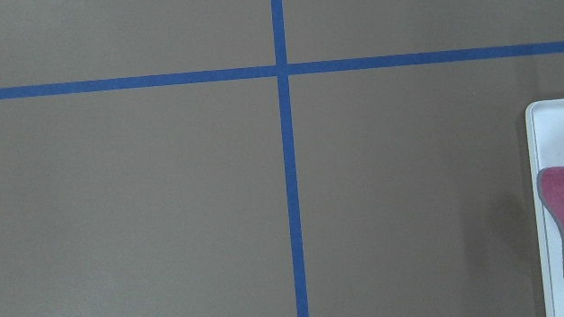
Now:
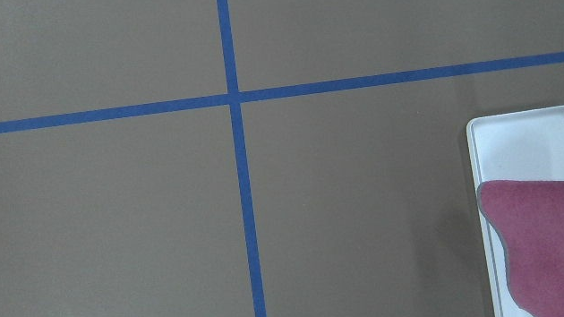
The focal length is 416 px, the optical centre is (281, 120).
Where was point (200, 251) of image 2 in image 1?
[242, 224]
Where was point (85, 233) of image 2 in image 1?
[127, 199]
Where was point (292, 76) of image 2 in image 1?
[343, 49]
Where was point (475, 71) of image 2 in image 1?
[538, 52]
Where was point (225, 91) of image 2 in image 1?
[273, 63]
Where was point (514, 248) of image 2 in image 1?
out of view
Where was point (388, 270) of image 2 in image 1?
[434, 255]
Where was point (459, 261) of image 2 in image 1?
[510, 251]
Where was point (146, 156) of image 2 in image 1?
[190, 125]
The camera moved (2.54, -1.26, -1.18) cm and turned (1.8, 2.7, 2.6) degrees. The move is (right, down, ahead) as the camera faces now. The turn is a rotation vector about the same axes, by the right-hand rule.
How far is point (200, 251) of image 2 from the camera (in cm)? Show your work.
Match in image 1: (242, 224)
Lens distortion: small
Corrected for the turn = (242, 224) rotated by (-1.8, -2.7, -2.6) degrees = (227, 241)
Parallax in x = 227 - 200 = 27 px
Pixels from centre = 227 - 281 = -54 px
Depth = (focal length * move right - pixels from centre * move ahead) / parallax = (416 * 2.54 - (-54) * (-1.18)) / 27 = (1056.64 - 63.72) / 27 = 992.92 / 27 = 36.8 cm
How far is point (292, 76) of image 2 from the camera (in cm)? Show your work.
Match in image 1: (343, 49)
Lens distortion: small
Corrected for the turn = (343, 49) rotated by (-1.8, -2.7, -2.6) degrees = (320, 60)
Parallax in x = 320 - 292 = 28 px
Pixels from centre = 320 - 281 = 39 px
Depth = (focal length * move right - pixels from centre * move ahead) / parallax = (416 * 2.54 - 39 * (-1.18)) / 28 = (1056.64 - (-46.02)) / 28 = 1102.66 / 28 = 39.4 cm
